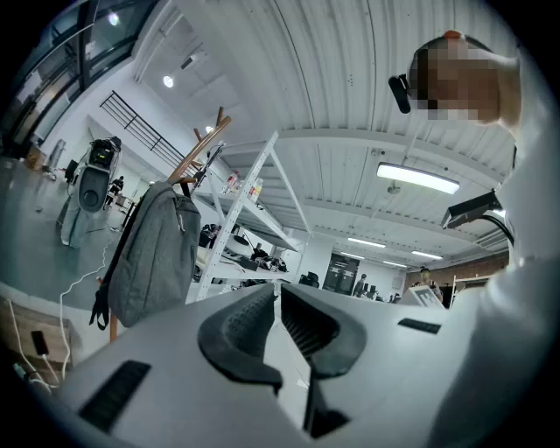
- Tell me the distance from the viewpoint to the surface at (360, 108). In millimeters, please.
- 1085 mm
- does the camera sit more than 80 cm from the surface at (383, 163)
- yes
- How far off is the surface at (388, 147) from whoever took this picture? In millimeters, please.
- 1210 mm
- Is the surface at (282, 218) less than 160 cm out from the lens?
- no
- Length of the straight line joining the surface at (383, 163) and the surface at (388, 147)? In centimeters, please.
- 20.4 cm
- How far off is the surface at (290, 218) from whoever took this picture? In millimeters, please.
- 2228 mm
